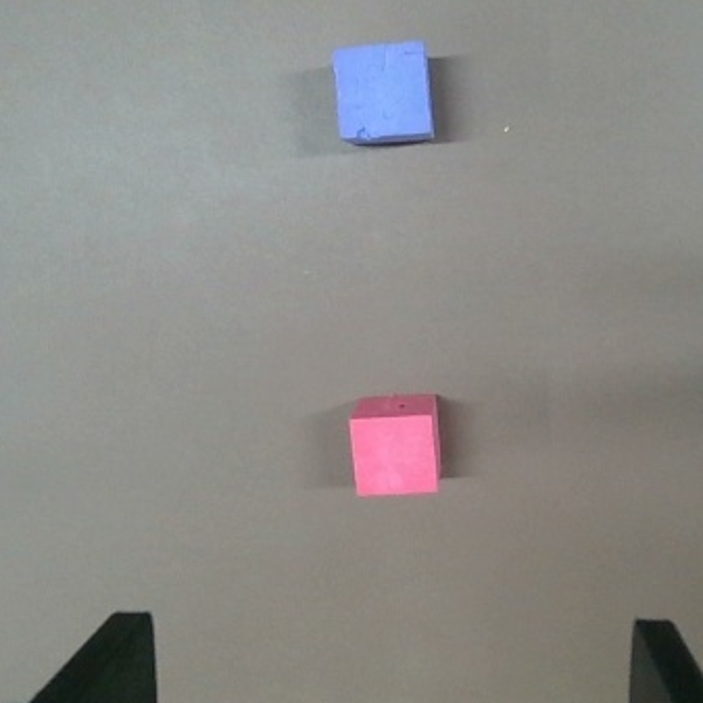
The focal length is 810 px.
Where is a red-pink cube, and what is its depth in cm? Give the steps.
Position in the image: (397, 445)
Endpoints: (395, 395), (395, 495)
Apparent span = 495 − 395 = 100 px
True span ≈ 7.6 cm
Distance from the camera = focal length × true span ÷ apparent span = 810 × 7.6 ÷ 100 = 61.6 cm
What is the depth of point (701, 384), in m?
0.628
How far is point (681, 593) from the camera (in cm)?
66.4
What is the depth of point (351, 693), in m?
0.690
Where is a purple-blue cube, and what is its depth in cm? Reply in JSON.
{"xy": [384, 97], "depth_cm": 53.6}
